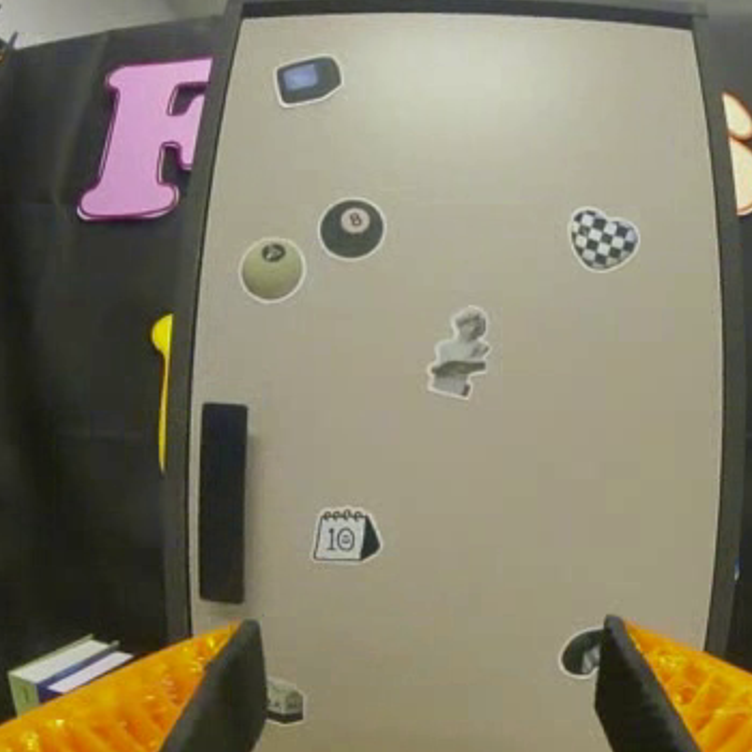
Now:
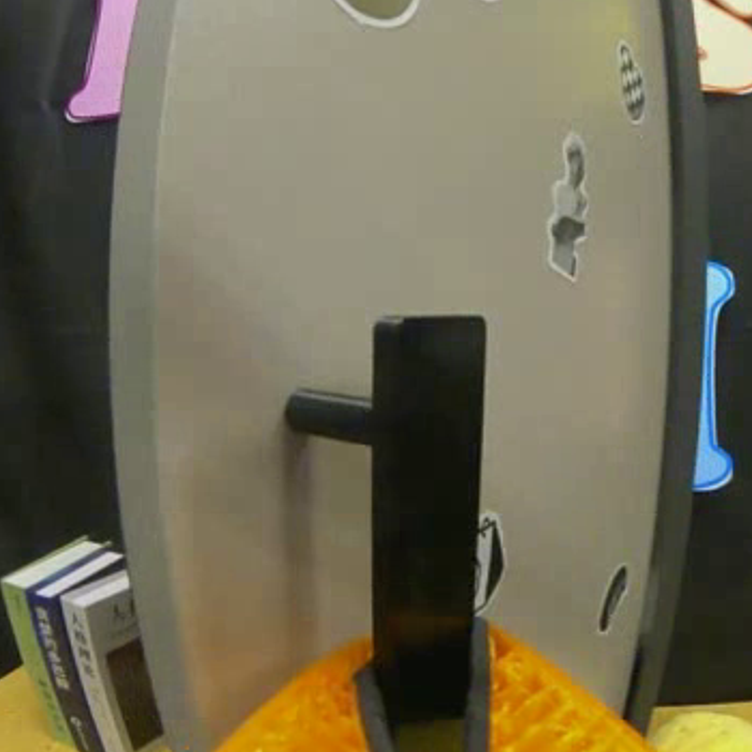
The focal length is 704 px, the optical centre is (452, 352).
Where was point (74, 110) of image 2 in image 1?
[86, 207]
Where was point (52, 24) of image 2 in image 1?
[66, 115]
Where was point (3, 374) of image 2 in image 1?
[16, 464]
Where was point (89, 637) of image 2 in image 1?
hidden
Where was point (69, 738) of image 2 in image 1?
out of view
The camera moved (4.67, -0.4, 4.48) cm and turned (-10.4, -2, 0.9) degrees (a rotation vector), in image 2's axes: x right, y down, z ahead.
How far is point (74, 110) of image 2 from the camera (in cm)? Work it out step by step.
In image 1: (86, 207)
Lens distortion: too large to triangulate
Depth ~ 85.0 cm
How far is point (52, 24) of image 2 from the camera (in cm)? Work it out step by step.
In image 1: (66, 115)
Lens distortion: too large to triangulate
Depth ~ 86.5 cm
